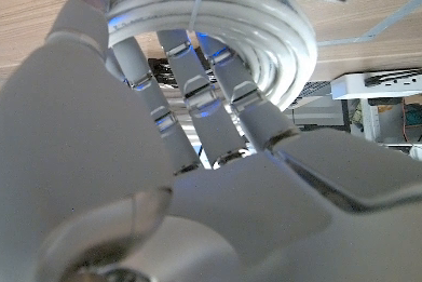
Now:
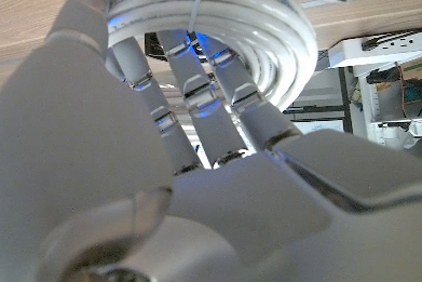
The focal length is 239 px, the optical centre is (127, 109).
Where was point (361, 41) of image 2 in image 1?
[363, 77]
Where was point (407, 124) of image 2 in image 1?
[408, 149]
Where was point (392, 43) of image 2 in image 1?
[395, 81]
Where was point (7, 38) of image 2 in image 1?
[10, 60]
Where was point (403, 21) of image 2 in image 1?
[407, 60]
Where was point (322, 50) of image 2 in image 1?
[324, 80]
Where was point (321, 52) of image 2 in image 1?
[323, 82]
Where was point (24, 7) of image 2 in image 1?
[29, 36]
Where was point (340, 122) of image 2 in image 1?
hidden
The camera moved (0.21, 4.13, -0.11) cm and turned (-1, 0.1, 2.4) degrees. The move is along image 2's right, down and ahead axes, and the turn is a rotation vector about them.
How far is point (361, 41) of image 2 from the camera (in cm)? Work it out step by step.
Same point in image 1: (363, 77)
Lens distortion: small, but non-square pixels can throw off triangulation
Depth ≈ 53.3 cm
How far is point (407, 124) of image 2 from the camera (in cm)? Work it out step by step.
Same point in image 1: (408, 149)
Lens distortion: small
Corrected for the turn = (408, 149) rotated by (1, -0.1, -2.4) degrees = (408, 133)
Parallax in y = 133 - 124 = 9 px, too small to triangulate
Depth ≈ 173.1 cm
